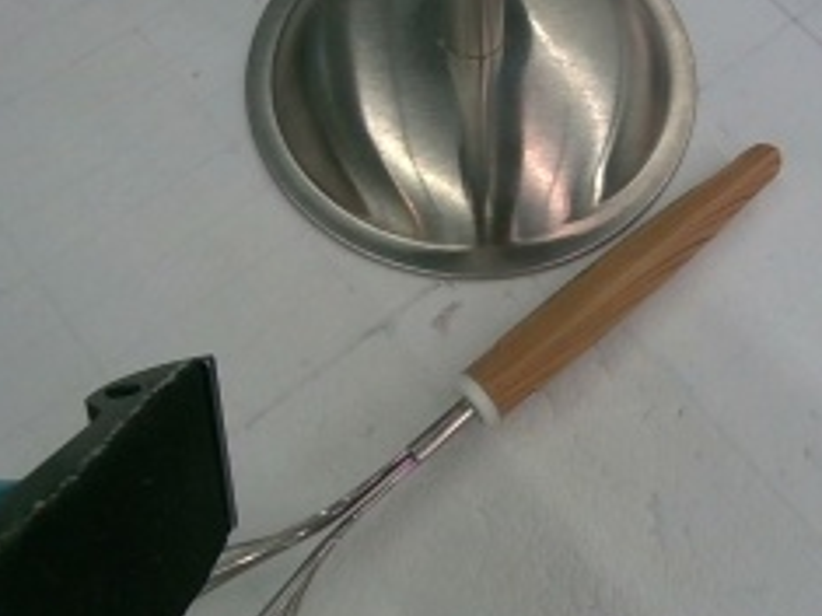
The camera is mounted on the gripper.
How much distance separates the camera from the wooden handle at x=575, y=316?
8 in.
